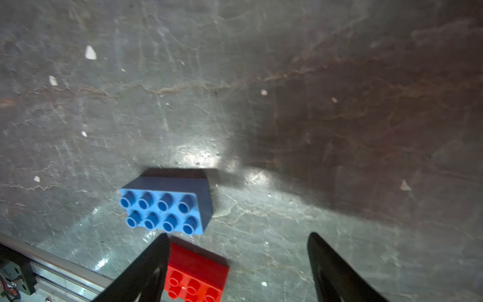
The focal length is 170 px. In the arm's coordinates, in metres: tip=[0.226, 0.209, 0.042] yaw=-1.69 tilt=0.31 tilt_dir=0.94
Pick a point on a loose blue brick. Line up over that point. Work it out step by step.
Loose blue brick: pixel (167, 209)
Going straight down, the gripper lands at: (251, 207)
Offset right in the picture: about -0.053 m
Offset up in the picture: about 0.006 m
Picture right, in the arm's axes = (cos(yaw), sin(yaw)) = (cos(-1.69), sin(-1.69)) = (-0.119, -0.993)
Picture up, in the arm's axes = (-sin(yaw), cos(yaw)) = (0.993, -0.119)
Move = offset right * picture right + offset up * picture up = -0.053 * (-0.119, -0.993) + 0.006 * (0.993, -0.119) = (0.012, 0.052) m
New position = tip + move = (0.226, 0.209) + (0.012, 0.052) = (0.238, 0.261) m
Length of the move = sqrt(0.012^2 + 0.052^2) = 0.053 m
Lined up already (within 0.02 m)? 0.053 >= 0.02, so no
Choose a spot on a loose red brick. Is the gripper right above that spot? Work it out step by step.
Loose red brick: pixel (196, 274)
Going straight down, the gripper lands at: (251, 207)
Offset right in the picture: about -0.042 m
Offset up in the picture: about -0.059 m
Picture right, in the arm's axes = (cos(yaw), sin(yaw)) = (cos(-1.69), sin(-1.69)) = (-0.119, -0.993)
Picture up, in the arm's axes = (-sin(yaw), cos(yaw)) = (0.993, -0.119)
Move = offset right * picture right + offset up * picture up = -0.042 * (-0.119, -0.993) + (-0.059) * (0.993, -0.119) = (-0.054, 0.049) m
New position = tip + move = (0.226, 0.209) + (-0.054, 0.049) = (0.172, 0.258) m
Length of the move = sqrt((-0.054)^2 + 0.049^2) = 0.073 m
Lined up (within 0.02 m)? 0.073 >= 0.02, so no
